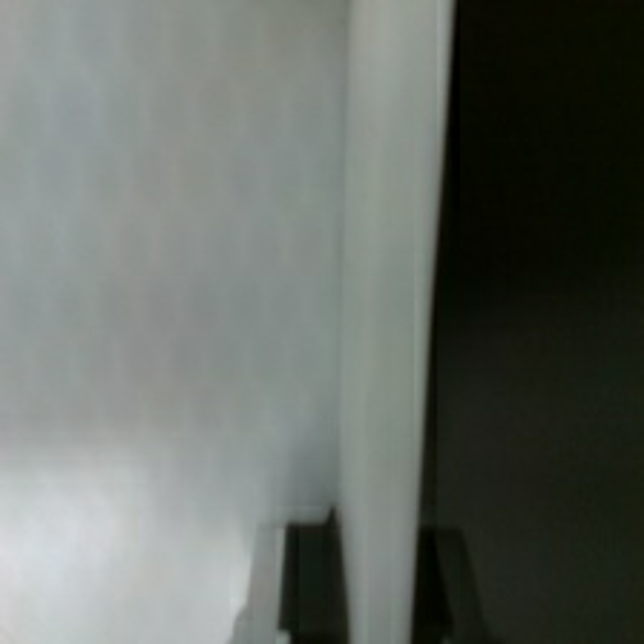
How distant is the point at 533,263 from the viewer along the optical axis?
0.08m

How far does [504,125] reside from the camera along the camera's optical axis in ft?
0.25

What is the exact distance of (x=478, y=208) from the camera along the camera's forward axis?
0.261 feet

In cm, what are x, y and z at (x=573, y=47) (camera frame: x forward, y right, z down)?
(7.5, 4.1, -2.5)

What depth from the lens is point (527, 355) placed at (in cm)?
8.6

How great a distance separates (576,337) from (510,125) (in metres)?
0.03

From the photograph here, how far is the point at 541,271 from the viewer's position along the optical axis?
0.272 ft

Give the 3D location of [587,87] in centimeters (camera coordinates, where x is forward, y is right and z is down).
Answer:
(7.7, 4.4, -2.2)

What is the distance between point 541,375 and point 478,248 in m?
0.02

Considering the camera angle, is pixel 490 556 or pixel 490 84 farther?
pixel 490 556

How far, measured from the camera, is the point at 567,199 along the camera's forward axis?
8.1 cm

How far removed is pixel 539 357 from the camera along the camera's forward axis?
0.09 meters

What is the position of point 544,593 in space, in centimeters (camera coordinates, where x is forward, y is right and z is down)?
(9.9, 4.7, 3.4)

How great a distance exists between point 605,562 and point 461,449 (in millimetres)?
39

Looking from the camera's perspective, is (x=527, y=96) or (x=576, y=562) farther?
(x=576, y=562)

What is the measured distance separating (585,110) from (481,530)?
0.160 ft

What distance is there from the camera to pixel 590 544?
0.319 feet

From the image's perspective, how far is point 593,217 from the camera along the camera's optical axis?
82mm

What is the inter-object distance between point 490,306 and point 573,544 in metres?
0.04
